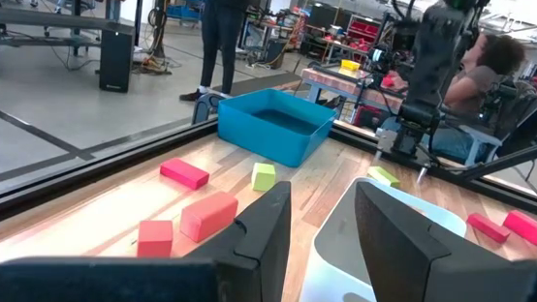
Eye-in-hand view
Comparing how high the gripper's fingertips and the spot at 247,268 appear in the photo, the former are higher.
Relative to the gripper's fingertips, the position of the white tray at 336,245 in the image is lower.
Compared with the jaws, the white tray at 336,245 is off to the right.
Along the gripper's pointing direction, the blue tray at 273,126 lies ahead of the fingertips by 42.7 cm.
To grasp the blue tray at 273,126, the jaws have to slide left.
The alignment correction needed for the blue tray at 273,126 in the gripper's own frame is 5.7 cm left and 10.3 cm down.
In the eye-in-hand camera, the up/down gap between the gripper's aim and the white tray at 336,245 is 20.0 cm down.
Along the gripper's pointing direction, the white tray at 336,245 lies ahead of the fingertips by 23.1 cm.
